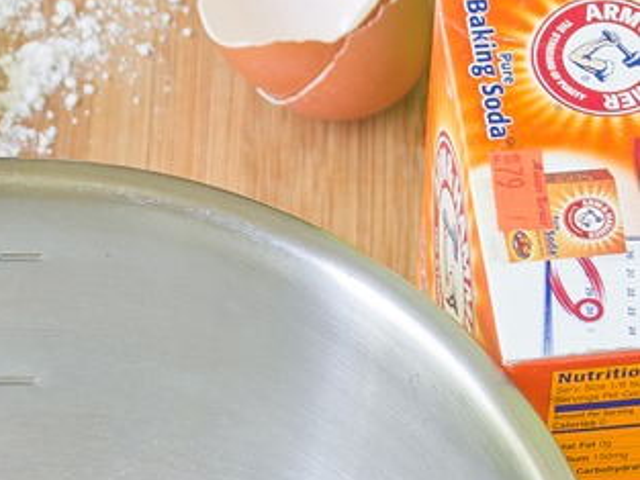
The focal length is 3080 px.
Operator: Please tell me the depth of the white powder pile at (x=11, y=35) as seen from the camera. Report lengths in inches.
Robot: 28.4 inches.
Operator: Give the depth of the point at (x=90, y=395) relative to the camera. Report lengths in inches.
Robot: 25.7 inches.
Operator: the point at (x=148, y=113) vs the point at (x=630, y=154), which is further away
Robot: The point at (x=148, y=113).
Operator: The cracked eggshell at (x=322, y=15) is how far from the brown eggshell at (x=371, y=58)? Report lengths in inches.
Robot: 0.8 inches.
